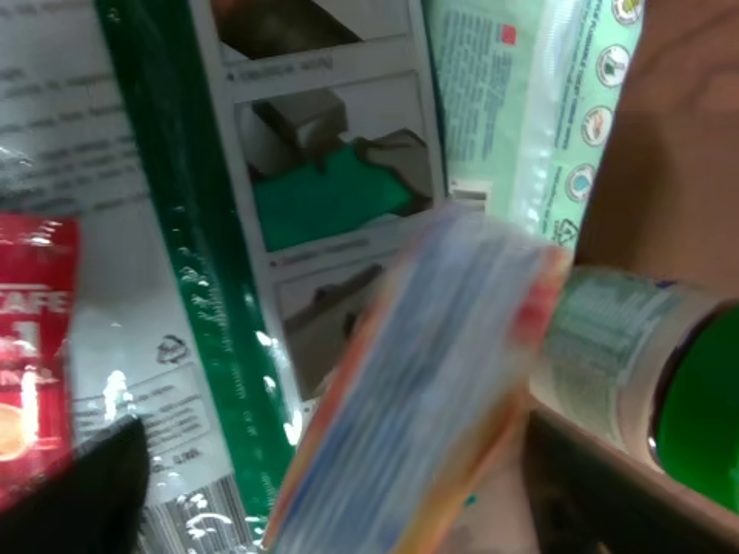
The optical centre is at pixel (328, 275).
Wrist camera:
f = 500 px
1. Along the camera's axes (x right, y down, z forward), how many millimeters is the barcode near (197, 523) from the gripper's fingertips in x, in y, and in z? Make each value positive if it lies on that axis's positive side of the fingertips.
-39, 40, 55
